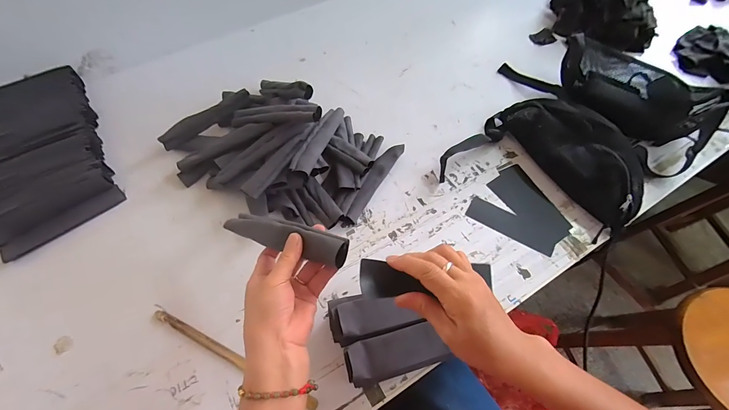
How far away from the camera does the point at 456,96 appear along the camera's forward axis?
0.717 metres

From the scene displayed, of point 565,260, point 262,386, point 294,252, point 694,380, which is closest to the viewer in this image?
point 262,386

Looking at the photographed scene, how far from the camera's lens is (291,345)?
31.0 centimetres

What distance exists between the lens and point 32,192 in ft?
1.762

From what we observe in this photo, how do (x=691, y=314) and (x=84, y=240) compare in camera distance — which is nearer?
(x=84, y=240)

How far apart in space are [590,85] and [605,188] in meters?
0.285

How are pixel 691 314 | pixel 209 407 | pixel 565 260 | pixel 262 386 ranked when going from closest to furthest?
pixel 262 386 < pixel 209 407 < pixel 565 260 < pixel 691 314

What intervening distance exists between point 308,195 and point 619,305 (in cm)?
131.2

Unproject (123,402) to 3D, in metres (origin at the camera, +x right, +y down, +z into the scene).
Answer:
(-0.318, 0.261, 0.433)

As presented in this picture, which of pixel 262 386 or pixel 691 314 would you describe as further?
pixel 691 314

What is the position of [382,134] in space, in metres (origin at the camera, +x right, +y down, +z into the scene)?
(0.036, -0.143, 0.660)

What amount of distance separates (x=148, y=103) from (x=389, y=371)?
759 mm

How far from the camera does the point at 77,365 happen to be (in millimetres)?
455

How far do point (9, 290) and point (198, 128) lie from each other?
38.3cm

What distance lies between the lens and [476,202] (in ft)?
1.919

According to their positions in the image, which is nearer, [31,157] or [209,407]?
[209,407]

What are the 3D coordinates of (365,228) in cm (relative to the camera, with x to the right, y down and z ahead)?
(0.1, 3.9, 55.9)

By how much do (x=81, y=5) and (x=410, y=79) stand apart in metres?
0.724

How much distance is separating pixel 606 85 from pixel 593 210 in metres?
0.298

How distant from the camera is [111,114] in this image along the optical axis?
0.701m

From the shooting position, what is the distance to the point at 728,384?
703 millimetres

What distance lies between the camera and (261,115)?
0.574 m

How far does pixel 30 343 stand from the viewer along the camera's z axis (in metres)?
0.465
